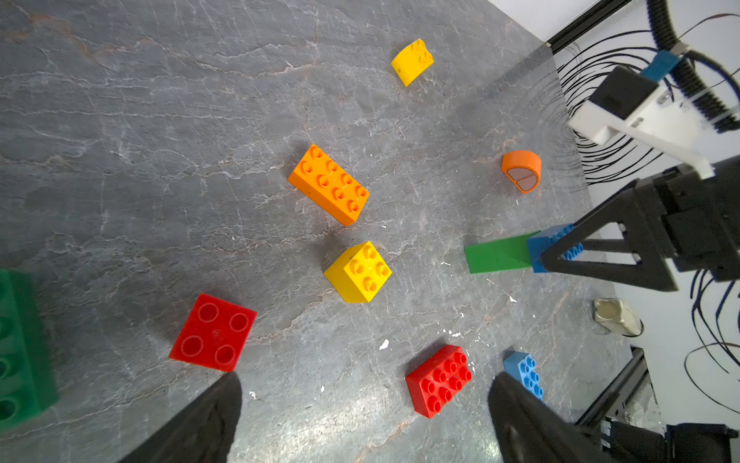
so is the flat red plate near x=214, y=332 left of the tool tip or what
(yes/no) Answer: yes
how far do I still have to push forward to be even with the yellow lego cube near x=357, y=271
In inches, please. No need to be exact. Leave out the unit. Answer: 4
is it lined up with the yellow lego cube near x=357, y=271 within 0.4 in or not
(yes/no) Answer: no
